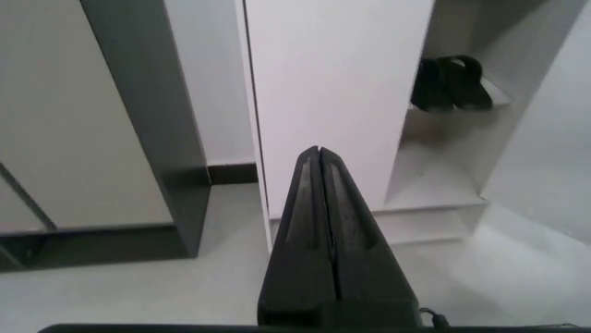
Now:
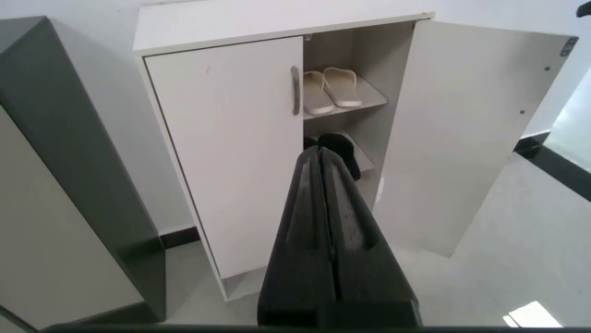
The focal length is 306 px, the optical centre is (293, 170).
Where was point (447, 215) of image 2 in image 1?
out of view
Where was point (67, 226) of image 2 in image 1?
[87, 70]
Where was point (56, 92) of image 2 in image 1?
out of view
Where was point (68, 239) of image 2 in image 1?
[88, 94]
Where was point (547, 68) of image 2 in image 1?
out of view
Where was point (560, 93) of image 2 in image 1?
out of view
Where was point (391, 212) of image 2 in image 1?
[532, 171]
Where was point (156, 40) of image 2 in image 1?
out of view
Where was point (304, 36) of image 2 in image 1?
out of view
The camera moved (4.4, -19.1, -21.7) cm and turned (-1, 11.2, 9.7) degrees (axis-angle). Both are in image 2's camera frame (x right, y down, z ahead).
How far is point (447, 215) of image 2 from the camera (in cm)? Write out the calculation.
In image 1: out of view, so can't triangulate
Depth by eye ≈ 77.0 cm
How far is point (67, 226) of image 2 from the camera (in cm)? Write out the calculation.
In image 1: (87, 70)
Lens distortion: small
Without the rotation = (87, 70) rotated by (1, -11.2, -9.7) degrees = (-34, 94)
Shift in y = 94 - 226 = -132 px
Pixels from centre = 94 - 170 = -76 px
Depth = (focal length · move down - pixels from centre · move ahead) / shift = (306 · (-19.1) - (-76) · (-21.7)) / (-132) = (-5844.6 - 1649.2) / (-132) = -7493.8 / (-132) = 56.8 cm
